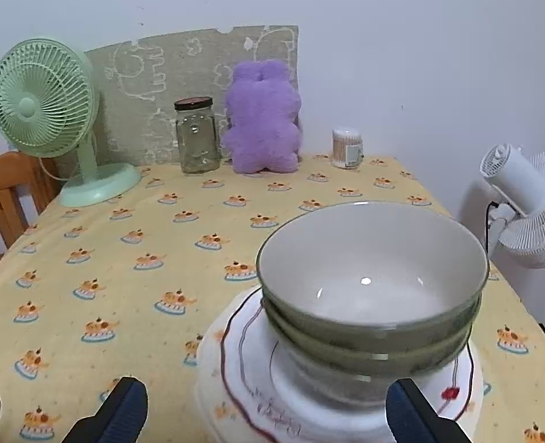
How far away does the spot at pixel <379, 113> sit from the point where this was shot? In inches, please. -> 28.1 in.
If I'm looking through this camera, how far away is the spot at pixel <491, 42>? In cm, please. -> Looks like 62.4 cm.
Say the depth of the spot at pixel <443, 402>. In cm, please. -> Roughly 18.1 cm from the viewpoint.
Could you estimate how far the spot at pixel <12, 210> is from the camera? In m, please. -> About 0.721 m.
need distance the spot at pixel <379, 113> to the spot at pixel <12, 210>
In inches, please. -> Just about 35.3 in.
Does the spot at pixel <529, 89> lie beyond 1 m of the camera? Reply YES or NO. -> NO
